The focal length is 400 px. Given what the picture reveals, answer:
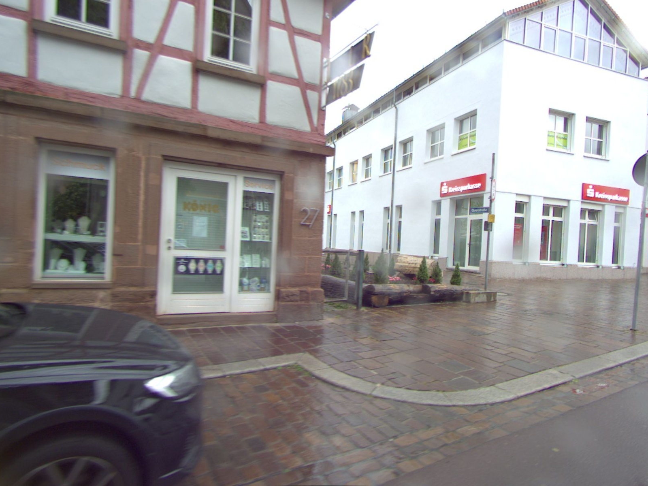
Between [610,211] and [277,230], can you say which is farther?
[610,211]

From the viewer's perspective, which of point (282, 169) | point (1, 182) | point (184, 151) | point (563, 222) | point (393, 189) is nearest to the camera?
point (1, 182)

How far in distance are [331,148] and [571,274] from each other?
48.9ft

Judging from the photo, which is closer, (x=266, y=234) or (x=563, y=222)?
(x=266, y=234)

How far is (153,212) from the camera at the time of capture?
559cm

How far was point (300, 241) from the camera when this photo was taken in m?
6.68

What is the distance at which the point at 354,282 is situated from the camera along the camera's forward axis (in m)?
7.96

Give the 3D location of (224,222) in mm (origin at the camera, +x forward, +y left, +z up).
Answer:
(6230, 1546, 310)

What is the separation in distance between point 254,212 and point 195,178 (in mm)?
1044

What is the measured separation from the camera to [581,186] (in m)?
17.0

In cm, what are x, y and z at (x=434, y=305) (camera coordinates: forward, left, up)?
(867, -240, -130)

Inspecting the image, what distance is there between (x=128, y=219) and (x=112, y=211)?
0.22 m

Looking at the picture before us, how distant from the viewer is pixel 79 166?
5351 mm

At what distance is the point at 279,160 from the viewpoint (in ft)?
21.3

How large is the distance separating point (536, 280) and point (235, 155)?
1258 centimetres

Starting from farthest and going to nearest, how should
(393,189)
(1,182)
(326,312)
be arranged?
(393,189) > (326,312) > (1,182)

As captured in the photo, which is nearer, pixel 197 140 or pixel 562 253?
pixel 197 140

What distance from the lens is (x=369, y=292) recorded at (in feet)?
26.9

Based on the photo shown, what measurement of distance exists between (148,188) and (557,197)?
16593 mm

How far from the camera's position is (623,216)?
59.3 ft

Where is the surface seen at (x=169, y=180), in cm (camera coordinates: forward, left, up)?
(584, 226, 89)

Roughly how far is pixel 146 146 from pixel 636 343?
782cm

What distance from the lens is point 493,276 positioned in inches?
605
